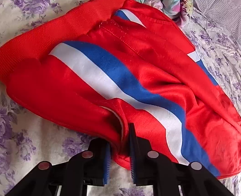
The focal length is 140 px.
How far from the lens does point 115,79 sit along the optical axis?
0.119m

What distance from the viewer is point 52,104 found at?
84mm

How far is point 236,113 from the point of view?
319 mm

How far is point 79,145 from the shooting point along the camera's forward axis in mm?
105

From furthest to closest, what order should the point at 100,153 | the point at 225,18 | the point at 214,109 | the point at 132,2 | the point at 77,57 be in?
1. the point at 225,18
2. the point at 214,109
3. the point at 132,2
4. the point at 77,57
5. the point at 100,153

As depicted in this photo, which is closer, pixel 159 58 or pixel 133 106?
pixel 133 106

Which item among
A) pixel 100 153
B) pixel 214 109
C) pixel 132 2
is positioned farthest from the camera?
pixel 214 109

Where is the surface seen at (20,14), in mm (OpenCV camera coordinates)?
(-117, -98, 112)

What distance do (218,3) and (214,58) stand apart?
293 mm

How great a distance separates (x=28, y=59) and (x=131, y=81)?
89 mm

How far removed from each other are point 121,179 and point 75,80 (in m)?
0.091

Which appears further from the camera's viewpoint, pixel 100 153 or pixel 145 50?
pixel 145 50

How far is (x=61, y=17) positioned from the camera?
118 mm

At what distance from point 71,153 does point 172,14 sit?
11.40 inches

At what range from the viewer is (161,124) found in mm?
135

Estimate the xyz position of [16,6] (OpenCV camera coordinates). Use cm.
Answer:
(-12.9, -11.2, 11.0)

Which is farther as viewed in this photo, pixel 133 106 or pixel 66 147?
pixel 133 106

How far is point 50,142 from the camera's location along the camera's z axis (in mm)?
95

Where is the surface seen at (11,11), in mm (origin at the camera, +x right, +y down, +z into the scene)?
(-130, -101, 105)

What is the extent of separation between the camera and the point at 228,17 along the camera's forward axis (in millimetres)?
438

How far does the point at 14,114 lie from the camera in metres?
0.087

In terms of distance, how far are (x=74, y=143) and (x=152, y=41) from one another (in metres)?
0.143

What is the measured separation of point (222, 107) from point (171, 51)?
0.201 m
